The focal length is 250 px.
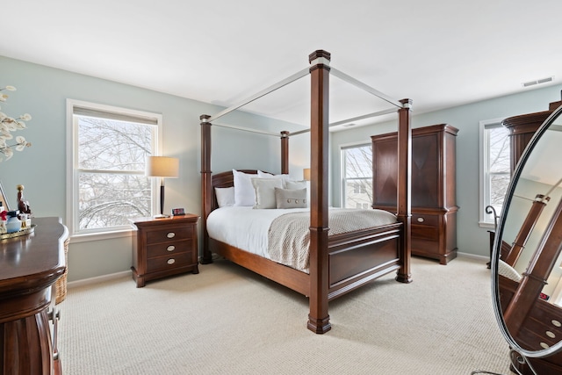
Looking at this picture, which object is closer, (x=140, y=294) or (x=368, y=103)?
(x=140, y=294)

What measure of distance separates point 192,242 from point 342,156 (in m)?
3.91

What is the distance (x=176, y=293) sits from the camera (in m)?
2.62

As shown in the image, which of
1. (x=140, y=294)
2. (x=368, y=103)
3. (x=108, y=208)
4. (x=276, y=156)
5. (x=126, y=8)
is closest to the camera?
(x=126, y=8)

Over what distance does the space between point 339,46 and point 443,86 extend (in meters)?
1.81

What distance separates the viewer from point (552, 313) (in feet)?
3.58

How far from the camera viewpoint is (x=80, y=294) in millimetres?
2607

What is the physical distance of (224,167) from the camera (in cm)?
413

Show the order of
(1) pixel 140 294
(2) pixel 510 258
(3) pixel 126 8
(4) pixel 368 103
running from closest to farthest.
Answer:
1. (2) pixel 510 258
2. (3) pixel 126 8
3. (1) pixel 140 294
4. (4) pixel 368 103

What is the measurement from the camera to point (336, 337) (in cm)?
186

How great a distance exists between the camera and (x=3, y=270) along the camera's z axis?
0.63 m

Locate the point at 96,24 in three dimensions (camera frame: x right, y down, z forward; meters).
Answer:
(-1.50, -1.33, 2.04)

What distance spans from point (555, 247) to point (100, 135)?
4.11 m

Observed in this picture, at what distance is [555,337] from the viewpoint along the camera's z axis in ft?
3.51

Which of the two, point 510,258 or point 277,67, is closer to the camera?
point 510,258

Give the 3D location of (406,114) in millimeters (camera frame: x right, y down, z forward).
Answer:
(1420, -827, 2846)

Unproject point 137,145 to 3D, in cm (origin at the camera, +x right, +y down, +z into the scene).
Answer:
(-193, -57, 337)

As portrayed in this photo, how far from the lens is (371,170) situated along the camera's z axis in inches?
210

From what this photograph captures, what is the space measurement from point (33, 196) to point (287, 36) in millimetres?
3046

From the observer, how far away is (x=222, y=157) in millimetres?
4121

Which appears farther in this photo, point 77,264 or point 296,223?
point 77,264

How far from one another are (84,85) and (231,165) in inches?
83.2

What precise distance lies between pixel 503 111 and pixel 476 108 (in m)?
0.34
